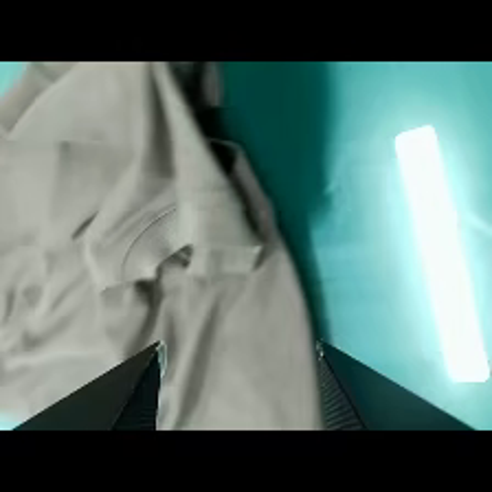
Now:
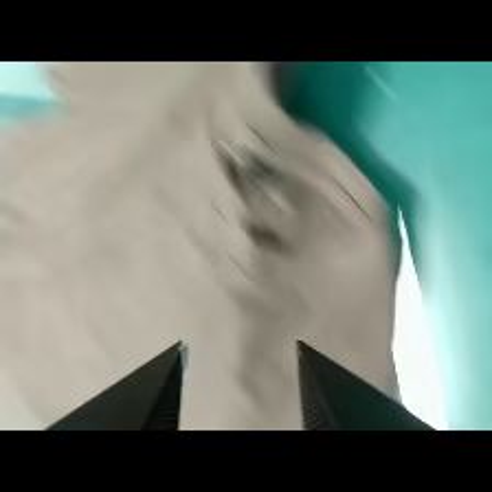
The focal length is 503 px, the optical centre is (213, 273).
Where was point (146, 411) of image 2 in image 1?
on the gripper
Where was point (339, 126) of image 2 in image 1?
moved
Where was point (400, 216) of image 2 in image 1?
moved
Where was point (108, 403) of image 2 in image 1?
on the gripper
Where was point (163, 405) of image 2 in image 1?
on the gripper
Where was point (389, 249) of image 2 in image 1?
moved
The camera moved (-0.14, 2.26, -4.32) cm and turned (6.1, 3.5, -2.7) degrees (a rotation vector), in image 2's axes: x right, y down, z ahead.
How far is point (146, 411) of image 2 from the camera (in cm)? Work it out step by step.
Same point in image 1: it moves with the camera, so can't triangulate
Depth ≈ 14.4 cm
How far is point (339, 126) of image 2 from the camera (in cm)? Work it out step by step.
Same point in image 1: it moved, so can't triangulate
Depth ≈ 29.0 cm
